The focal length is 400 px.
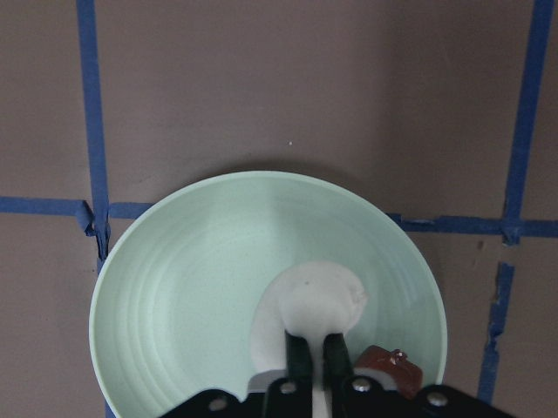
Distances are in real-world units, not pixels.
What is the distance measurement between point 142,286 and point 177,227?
4.3 cm

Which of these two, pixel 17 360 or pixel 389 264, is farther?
pixel 17 360

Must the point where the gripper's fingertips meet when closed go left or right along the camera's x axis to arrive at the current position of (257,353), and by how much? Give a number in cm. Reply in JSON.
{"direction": "left", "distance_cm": 2.3}

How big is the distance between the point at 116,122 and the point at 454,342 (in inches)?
9.40

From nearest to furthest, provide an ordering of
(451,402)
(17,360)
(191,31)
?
(451,402) < (191,31) < (17,360)

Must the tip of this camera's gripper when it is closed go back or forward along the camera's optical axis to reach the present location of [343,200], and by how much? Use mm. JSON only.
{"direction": "forward", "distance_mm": 52}

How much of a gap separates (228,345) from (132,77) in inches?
6.57

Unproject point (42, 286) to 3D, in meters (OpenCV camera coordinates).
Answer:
(-0.150, 0.048, 0.253)

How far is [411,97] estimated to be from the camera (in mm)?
219

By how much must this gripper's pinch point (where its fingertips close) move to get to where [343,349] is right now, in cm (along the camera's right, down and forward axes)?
(0.9, -1.0, -2.2)

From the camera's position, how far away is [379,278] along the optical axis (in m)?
0.232

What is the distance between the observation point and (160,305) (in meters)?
0.243

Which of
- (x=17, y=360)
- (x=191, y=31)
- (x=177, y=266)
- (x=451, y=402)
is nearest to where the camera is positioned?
(x=451, y=402)

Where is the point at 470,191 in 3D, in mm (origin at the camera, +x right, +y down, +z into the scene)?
(106, -11, 227)

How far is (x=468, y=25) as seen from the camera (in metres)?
0.209

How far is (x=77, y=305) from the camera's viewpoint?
25.4cm

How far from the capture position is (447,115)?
21.9cm

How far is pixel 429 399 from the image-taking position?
4.13 inches

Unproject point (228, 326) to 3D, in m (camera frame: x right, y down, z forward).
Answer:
(-0.032, 0.071, 0.247)

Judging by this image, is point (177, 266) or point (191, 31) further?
point (177, 266)

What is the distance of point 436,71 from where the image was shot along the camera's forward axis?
215 mm

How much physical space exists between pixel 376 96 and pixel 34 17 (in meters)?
0.191

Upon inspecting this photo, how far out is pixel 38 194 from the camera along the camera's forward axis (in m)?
0.241

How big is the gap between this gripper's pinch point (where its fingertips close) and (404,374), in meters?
0.080

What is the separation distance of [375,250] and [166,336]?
0.137 metres

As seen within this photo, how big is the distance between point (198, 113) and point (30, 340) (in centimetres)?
18.4

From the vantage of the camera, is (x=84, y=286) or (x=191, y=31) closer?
(x=191, y=31)
